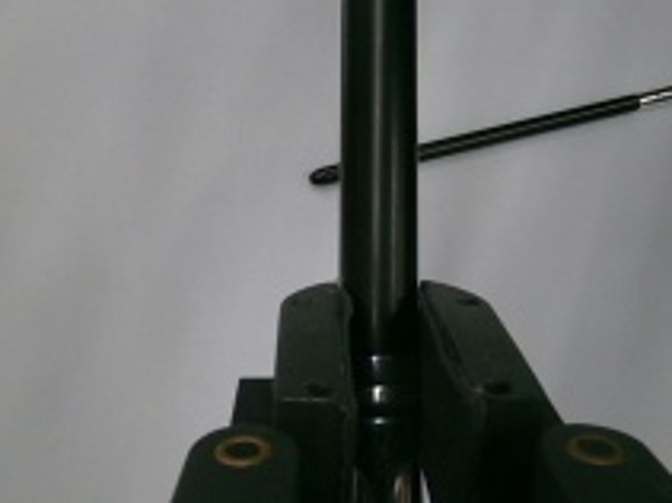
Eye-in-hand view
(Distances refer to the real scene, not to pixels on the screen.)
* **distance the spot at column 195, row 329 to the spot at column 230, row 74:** 9.0cm.
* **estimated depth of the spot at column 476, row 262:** 21.9cm.
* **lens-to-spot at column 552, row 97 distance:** 24.2cm.
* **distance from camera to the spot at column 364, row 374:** 8.8cm.
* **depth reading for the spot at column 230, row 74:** 23.8cm.
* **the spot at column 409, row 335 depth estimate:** 8.8cm.
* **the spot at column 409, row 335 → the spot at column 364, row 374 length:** 0.8cm.
